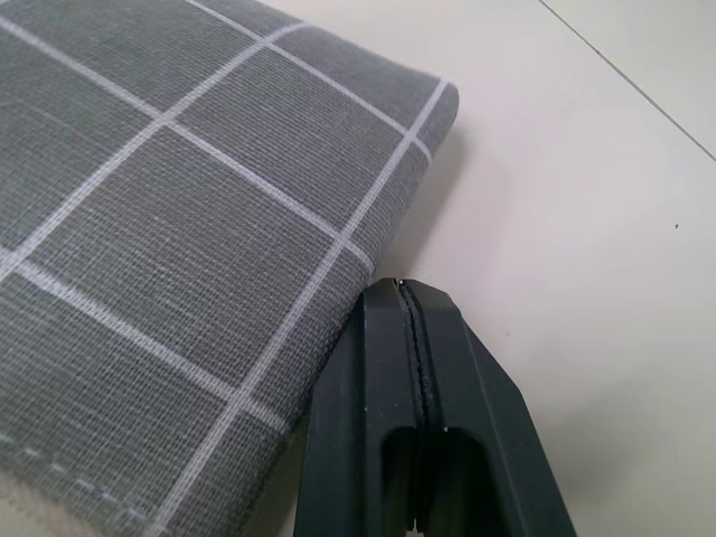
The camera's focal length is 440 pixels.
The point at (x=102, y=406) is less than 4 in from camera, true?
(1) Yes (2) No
1
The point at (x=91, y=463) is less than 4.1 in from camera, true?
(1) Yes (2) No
1
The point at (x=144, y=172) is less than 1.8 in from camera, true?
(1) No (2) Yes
1
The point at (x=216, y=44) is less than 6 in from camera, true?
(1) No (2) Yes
2
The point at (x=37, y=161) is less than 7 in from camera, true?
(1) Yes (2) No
1
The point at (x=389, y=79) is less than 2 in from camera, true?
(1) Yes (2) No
2
